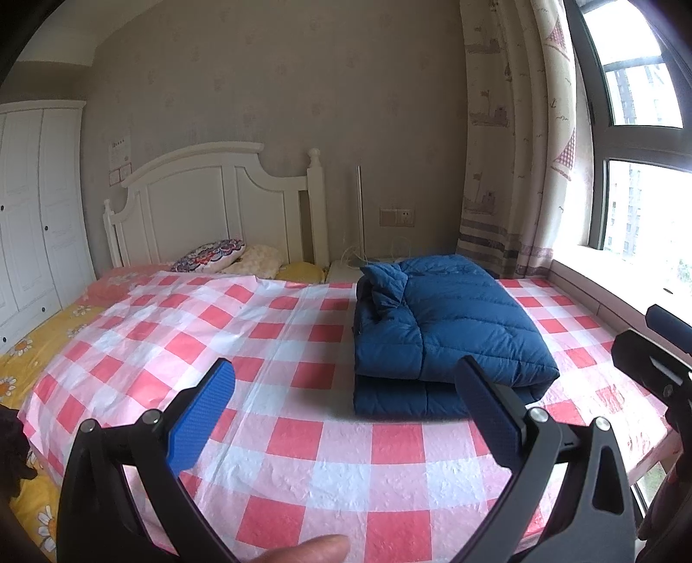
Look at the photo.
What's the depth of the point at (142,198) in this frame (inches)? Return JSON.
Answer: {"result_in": 48.3}
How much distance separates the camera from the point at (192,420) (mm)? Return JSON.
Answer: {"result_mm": 70}
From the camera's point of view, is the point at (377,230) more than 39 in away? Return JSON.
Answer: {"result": true}
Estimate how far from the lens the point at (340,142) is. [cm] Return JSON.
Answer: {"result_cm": 114.1}
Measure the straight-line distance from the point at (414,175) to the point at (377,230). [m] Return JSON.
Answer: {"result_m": 0.330}
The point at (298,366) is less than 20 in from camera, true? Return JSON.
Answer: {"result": true}
